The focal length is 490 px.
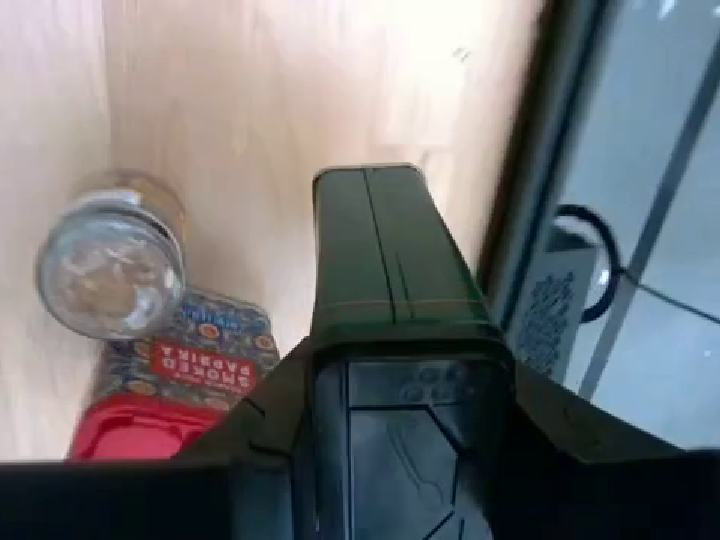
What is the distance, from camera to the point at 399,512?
76mm

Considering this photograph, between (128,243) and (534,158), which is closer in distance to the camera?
(128,243)

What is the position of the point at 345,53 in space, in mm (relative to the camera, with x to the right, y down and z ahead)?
(-5, -78, 175)

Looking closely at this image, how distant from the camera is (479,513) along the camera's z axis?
3.11 inches

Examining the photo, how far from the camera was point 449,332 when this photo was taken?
2.78 inches

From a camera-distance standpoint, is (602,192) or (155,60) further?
(602,192)

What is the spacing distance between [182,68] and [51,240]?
0.239ft

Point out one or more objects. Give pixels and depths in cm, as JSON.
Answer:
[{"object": "dark block", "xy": [393, 248], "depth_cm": 9.4}, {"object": "small round jar", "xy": [108, 270], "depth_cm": 12.6}, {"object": "red paprika block", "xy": [176, 392], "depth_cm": 13.5}]

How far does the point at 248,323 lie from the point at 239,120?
77 millimetres

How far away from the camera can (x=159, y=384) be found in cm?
13.4

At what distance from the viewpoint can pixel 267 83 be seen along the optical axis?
17.1cm

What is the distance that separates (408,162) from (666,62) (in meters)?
0.135

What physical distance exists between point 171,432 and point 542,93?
0.592ft

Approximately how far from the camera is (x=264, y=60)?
0.549ft

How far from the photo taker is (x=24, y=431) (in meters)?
0.199

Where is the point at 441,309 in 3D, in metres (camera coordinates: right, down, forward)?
(0.013, 0.006, 0.076)

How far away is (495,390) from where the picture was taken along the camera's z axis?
70mm

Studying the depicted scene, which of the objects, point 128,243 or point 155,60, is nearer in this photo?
point 128,243
